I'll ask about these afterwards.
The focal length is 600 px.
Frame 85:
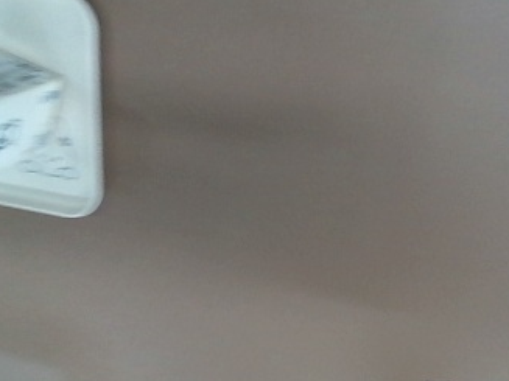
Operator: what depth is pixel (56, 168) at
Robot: ~23.2 in
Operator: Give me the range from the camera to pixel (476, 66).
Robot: ~17.9 in
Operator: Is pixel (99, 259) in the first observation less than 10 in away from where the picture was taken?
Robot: no
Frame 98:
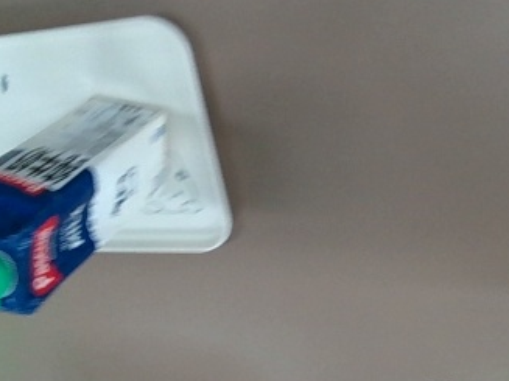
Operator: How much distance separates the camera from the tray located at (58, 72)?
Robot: ~20.6 in
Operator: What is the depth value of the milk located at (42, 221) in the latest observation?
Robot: ~14.9 in
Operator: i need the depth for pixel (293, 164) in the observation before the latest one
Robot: ~20.8 in
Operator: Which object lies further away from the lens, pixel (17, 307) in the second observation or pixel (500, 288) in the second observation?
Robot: pixel (500, 288) in the second observation
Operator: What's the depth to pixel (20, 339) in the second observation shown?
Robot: ~28.7 in
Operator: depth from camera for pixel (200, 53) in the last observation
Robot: ~18.9 in
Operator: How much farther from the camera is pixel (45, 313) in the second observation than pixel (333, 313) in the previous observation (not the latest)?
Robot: 4.6 in
